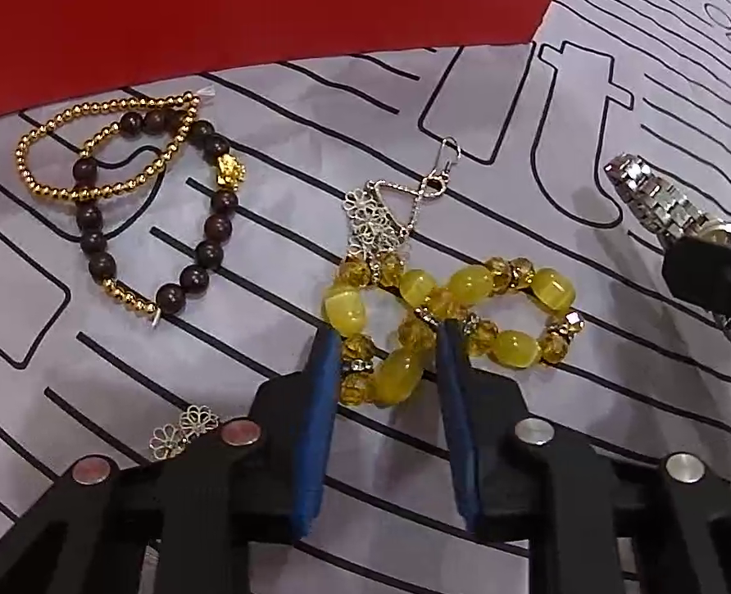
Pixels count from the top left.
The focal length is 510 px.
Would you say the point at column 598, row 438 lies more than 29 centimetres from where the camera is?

no

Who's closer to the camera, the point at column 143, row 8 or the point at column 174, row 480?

point at column 174, row 480

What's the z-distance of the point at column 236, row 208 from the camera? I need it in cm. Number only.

14

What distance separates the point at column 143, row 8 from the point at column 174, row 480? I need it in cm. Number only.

13

